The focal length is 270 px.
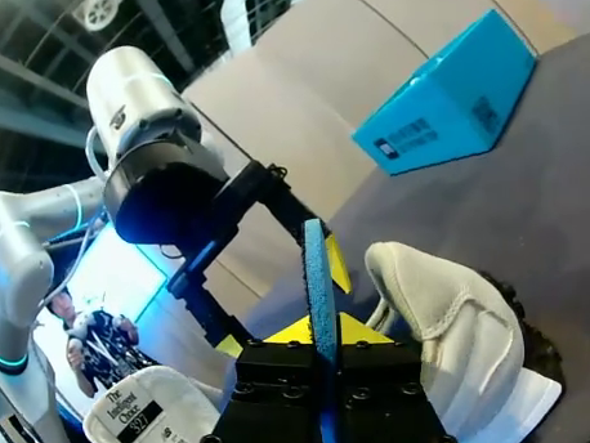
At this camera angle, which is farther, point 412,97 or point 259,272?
point 259,272

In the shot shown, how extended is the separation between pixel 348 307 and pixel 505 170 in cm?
27.1

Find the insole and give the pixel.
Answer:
(314,272)

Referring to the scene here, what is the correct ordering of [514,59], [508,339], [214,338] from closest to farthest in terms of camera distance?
[508,339] → [214,338] → [514,59]

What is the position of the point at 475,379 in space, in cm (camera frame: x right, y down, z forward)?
(6.6, 6.1, 7.3)

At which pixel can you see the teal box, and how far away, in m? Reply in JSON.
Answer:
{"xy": [447, 97], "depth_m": 0.288}

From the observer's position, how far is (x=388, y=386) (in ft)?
0.22

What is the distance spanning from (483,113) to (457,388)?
0.36m

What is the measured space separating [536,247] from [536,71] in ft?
1.34

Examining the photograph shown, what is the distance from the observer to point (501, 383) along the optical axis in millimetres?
72

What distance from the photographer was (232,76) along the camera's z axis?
62.76 inches

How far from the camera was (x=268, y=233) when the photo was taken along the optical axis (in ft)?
5.57

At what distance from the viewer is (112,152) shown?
198mm

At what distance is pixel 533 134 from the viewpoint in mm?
221

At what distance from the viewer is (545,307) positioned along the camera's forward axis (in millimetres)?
110

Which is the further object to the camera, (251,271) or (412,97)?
(251,271)

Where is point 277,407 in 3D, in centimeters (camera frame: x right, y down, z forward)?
(-0.7, 5.1, 6.2)

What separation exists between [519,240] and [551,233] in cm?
3.3

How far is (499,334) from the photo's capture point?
0.08 meters
